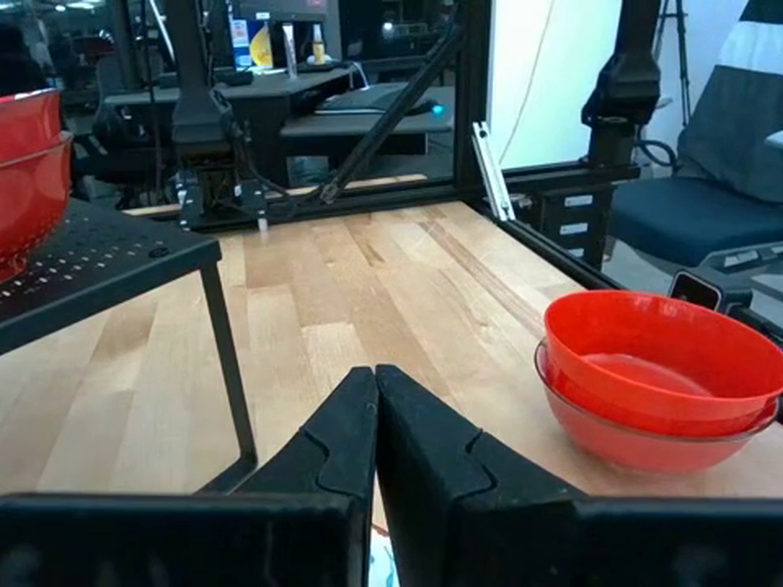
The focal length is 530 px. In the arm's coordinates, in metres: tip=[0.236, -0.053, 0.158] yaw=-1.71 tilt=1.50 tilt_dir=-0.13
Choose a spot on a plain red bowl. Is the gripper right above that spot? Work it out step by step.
Plain red bowl: pixel (669, 366)
Where the gripper would land: below the picture
Error right in the picture ≈ 0.198 m
Error up in the picture ≈ 0.195 m
Picture right, in the arm's axes = (cos(yaw), sin(yaw)) = (cos(-1.71), sin(-1.71)) = (-0.139, -0.990)
Picture up, in the arm's axes = (-sin(yaw), cos(yaw)) = (0.990, -0.139)
Move = error right · picture right + error up · picture up = 0.198 · (-0.139, -0.990) + 0.195 · (0.990, -0.139) = (0.166, -0.223) m
Goal = tip + move = (0.236, -0.053) + (0.166, -0.223) = (0.402, -0.276) m
Length of the move = √(0.166² + (-0.223)²) = 0.278 m
Lined up (within 0.02 m)? 0.278 ≥ 0.02, so no
